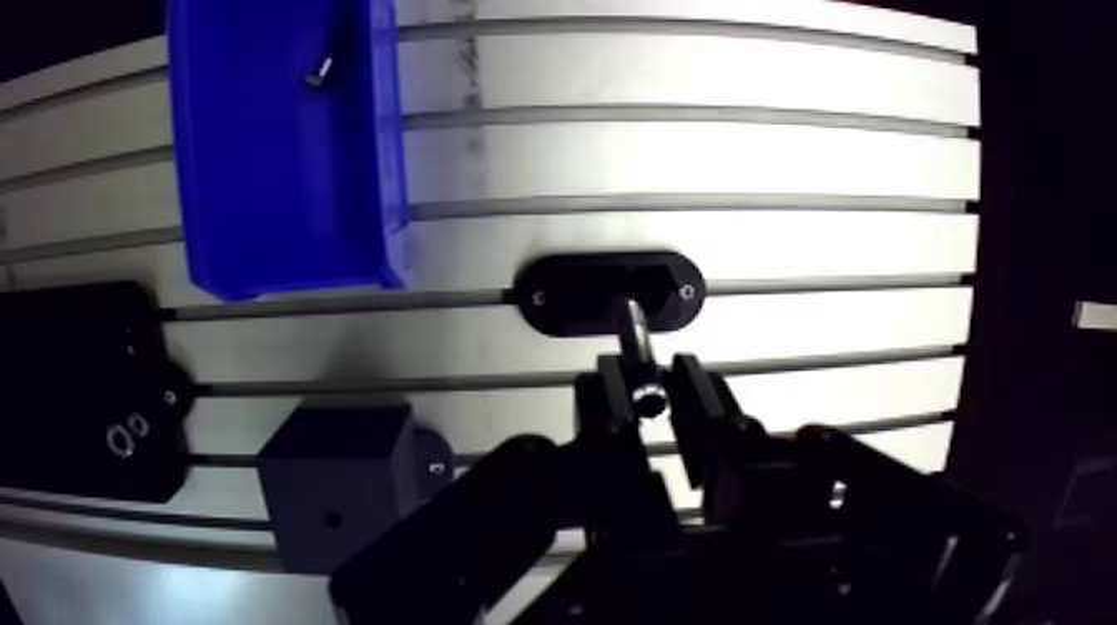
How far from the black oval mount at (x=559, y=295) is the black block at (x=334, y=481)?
6.0 in

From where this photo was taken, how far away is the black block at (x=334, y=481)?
12.1 in

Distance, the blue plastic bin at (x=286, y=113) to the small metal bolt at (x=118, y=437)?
9.8 in

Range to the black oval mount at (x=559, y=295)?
13.5 in

